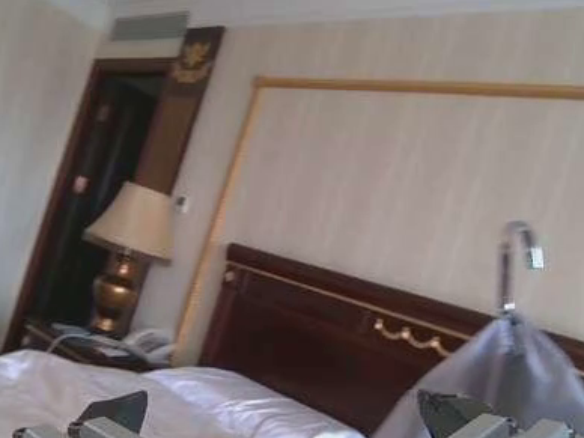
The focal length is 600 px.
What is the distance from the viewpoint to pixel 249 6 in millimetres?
3111

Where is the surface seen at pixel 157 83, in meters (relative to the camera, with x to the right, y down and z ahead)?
(-0.857, -0.857, 3.795)

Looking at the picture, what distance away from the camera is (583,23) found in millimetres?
2093

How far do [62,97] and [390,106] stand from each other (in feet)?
7.641

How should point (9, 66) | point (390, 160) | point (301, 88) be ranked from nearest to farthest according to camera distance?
point (390, 160) → point (301, 88) → point (9, 66)

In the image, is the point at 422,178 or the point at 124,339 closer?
the point at 422,178

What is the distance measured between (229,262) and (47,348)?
86.0 cm

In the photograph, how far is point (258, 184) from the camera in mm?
2747

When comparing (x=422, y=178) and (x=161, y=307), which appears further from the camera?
(x=161, y=307)

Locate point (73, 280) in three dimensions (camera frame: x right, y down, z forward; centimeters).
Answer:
(-144.9, 40.9, 382.5)

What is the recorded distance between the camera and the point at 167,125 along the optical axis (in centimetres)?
321.7

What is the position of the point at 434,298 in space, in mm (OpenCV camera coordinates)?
(501, 285, 2112)

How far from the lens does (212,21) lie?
3247mm

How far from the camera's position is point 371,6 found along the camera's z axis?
8.667ft

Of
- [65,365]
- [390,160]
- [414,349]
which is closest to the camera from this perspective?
[65,365]

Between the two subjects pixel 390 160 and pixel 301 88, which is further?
pixel 301 88

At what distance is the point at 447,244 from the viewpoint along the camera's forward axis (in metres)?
2.146

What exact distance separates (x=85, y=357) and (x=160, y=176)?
45.93 inches

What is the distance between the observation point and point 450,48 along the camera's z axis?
2359 millimetres

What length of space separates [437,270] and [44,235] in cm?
265.6

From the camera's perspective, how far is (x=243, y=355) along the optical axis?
2454mm

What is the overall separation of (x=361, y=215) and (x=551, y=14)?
95.8cm

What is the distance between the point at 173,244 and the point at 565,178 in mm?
1801
